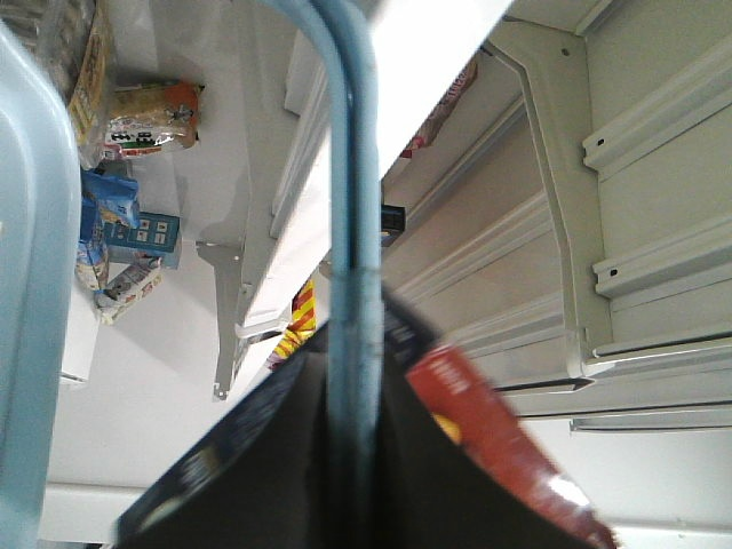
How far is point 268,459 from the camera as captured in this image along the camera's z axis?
7.9cm

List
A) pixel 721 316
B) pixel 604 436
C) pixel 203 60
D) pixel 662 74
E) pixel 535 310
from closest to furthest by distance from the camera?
pixel 721 316 < pixel 662 74 < pixel 535 310 < pixel 203 60 < pixel 604 436

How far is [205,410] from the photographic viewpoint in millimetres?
1395

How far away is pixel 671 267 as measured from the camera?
0.426 meters

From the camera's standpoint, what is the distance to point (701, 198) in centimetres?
41.5

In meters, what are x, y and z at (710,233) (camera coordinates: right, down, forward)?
(0.249, -0.013, 0.395)

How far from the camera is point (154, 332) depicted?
142.6 cm

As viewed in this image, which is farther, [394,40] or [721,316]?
[721,316]

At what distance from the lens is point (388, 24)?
0.404ft

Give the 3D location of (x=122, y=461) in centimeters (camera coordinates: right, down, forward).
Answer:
(-53.9, 48.8, 132.4)

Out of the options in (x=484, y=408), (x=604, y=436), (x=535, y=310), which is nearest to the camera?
(x=484, y=408)

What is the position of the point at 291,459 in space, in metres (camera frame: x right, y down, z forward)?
(-0.009, 0.029, 0.079)

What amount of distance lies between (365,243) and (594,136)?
50.6 cm

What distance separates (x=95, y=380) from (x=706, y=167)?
134.6 cm

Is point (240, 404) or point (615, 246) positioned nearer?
point (240, 404)

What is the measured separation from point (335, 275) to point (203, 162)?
2.989 feet

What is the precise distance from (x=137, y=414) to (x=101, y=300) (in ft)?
1.195

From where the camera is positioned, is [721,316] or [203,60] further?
[203,60]

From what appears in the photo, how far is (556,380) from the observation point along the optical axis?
0.538 metres

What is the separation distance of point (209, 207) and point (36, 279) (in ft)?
3.106

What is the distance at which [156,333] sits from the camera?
142.6 cm

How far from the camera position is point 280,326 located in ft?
1.505

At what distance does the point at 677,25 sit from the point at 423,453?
49.8 centimetres
